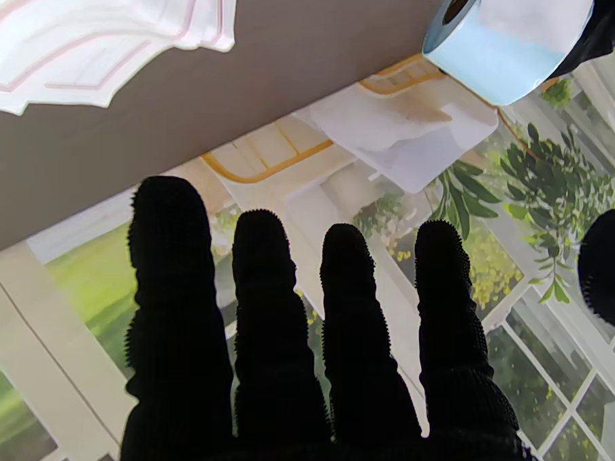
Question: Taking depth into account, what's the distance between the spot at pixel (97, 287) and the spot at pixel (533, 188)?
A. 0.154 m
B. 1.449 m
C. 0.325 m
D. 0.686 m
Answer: D.

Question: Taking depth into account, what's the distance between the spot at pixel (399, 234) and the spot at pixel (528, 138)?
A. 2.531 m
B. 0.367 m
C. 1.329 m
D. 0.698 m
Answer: B.

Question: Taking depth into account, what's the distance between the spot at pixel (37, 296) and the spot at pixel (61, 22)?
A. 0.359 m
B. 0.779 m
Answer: A.

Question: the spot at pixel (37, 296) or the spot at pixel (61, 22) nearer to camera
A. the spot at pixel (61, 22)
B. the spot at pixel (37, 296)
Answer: A.

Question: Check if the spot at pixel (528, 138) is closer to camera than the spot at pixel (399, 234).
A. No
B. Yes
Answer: A.

